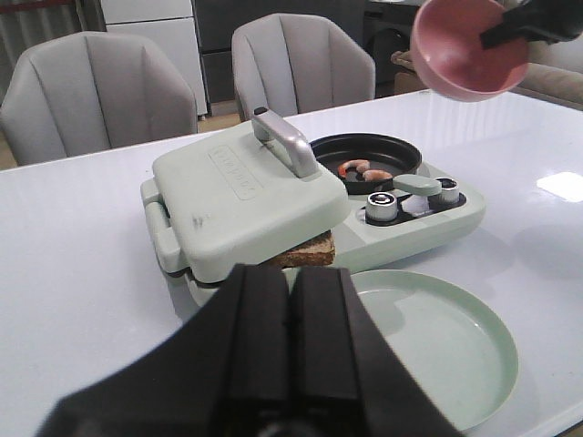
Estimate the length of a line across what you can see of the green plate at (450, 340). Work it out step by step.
Real size ≈ 15.6 cm
Edges: (397, 270), (500, 405)
Size in pixels = sqrt((500 - 397)^2 + (405 - 270)^2) = 170 px
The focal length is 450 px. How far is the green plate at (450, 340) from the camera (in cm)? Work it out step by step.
Distance from the camera = focal length * real size / size in pixels = 450 * 15.6 / 170 = 41.3 cm
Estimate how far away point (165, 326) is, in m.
0.45
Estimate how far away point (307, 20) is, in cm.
144.7
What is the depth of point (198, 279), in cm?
40.1
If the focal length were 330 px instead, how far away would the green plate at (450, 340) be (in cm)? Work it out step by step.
Distance from the camera = focal length * real size / size in pixels = 330 * 15.6 / 170 = 30.3 cm
